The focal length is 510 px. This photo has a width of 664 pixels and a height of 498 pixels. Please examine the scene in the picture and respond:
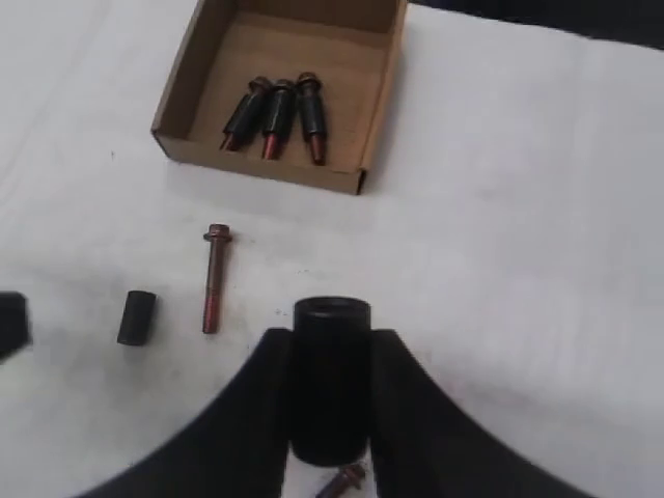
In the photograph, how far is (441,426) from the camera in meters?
0.078

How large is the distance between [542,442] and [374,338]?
0.880 feet

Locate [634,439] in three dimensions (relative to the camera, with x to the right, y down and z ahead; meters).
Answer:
(0.190, 0.134, 0.322)

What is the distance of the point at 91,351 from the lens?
1.119ft

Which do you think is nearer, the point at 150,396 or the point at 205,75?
the point at 150,396

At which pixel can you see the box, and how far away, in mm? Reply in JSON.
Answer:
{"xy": [379, 104], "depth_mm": 362}

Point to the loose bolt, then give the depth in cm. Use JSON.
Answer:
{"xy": [213, 281], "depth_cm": 34.8}

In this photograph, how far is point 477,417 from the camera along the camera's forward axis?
327mm

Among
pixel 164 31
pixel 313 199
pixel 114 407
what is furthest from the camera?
pixel 164 31

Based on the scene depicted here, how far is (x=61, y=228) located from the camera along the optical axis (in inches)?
14.62

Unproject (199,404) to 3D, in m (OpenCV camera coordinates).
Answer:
(-0.085, 0.114, 0.329)

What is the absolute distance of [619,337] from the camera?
1.129ft

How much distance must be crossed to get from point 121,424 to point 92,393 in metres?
0.028

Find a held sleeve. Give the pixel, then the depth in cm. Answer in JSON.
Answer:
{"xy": [330, 379], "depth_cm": 10.6}

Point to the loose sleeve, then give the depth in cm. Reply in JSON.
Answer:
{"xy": [136, 319], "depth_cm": 33.3}

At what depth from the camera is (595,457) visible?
0.319m

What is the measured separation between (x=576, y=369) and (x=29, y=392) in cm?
35.6

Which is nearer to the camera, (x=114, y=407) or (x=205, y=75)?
(x=114, y=407)

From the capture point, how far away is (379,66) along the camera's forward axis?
1.374 ft

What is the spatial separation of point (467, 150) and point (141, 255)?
25.4 centimetres

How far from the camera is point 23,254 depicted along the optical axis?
365 millimetres
